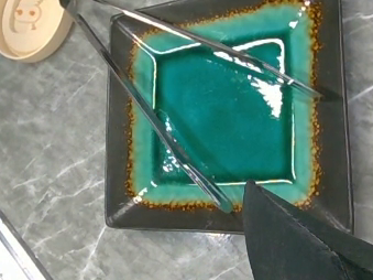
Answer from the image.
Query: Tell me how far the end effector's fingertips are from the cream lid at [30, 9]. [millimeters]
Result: roughly 414 mm
